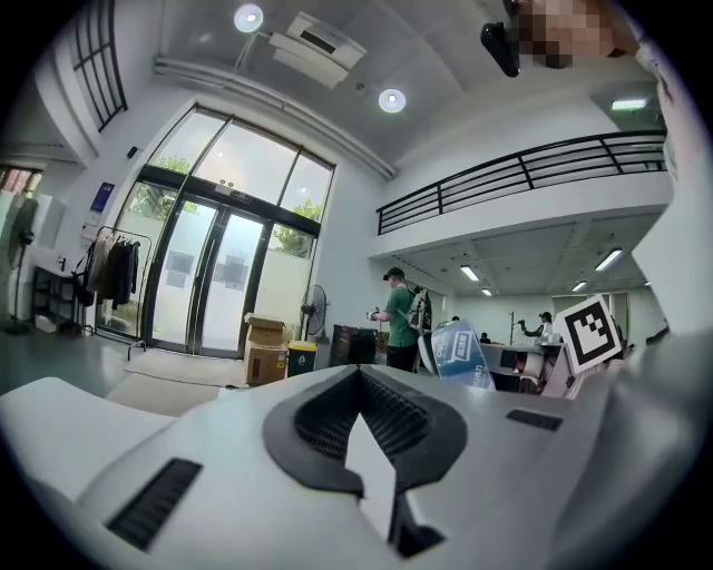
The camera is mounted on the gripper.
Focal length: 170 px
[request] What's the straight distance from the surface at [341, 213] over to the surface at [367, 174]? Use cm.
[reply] Approximately 155.9cm.
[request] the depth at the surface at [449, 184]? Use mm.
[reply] The surface at [449, 184] sits about 2610mm away.
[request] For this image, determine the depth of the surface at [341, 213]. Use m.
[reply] The depth is 3.301m.
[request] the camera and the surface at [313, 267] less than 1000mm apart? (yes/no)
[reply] no
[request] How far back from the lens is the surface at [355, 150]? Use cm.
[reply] Somewhere near 327.2cm.
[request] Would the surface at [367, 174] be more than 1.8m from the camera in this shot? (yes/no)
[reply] yes
